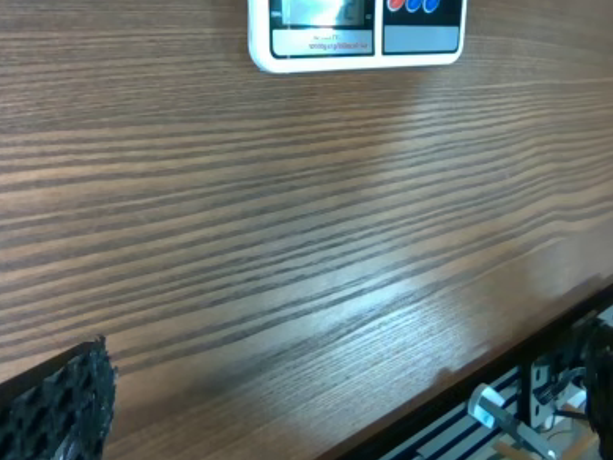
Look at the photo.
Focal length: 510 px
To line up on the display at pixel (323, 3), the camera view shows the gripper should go up.
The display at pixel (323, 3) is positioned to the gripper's left.
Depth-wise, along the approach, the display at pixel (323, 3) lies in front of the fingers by 204 millimetres.
